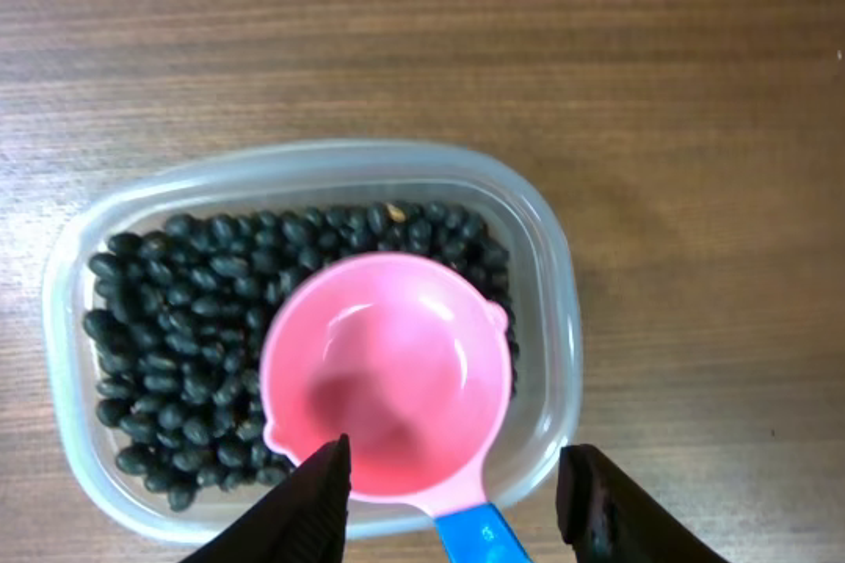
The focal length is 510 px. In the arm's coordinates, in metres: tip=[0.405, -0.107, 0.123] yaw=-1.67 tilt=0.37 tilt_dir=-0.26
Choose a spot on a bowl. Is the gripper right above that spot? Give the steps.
Bowl: pixel (347, 171)
Spot straight below the gripper: (443, 340)
Error right in the image ≈ -0.029 m
Error up in the image ≈ 0.063 m
Image right, in the arm's axes = (cos(yaw), sin(yaw)) = (cos(-1.67), sin(-1.67)) = (-0.099, -0.995)
Image up, in the arm's axes = (-sin(yaw), cos(yaw)) = (0.995, -0.099)
Move = error right × image right + error up × image up = -0.029 × (-0.099, -0.995) + 0.063 × (0.995, -0.099) = (0.066, 0.023) m
New position = tip + move = (0.405, -0.107) + (0.066, 0.023) = (0.471, -0.084) m
Distance to move = √(0.066² + 0.023²) = 0.070 m
Lined up (within 0.02 m)? 0.070 ≥ 0.02, so no
